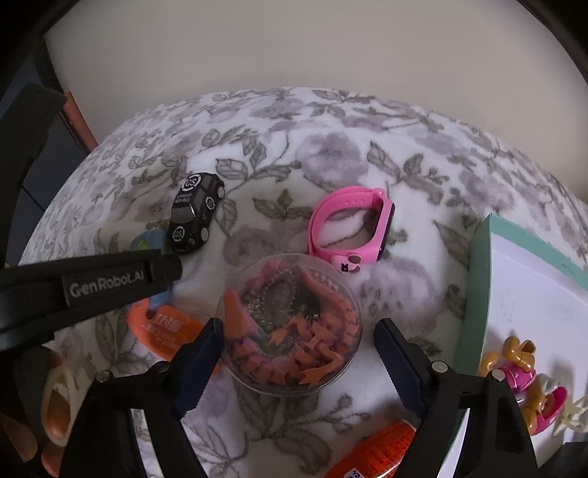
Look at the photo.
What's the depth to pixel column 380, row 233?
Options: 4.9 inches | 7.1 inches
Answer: 4.9 inches
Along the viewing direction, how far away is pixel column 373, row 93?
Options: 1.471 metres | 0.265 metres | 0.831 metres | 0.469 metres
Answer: 0.265 metres
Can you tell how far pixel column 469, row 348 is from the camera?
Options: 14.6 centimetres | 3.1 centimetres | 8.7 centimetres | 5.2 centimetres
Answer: 8.7 centimetres
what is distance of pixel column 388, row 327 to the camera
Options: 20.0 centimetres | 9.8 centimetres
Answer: 9.8 centimetres
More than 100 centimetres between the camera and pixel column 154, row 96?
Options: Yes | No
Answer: No
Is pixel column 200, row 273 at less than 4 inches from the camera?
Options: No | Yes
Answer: No
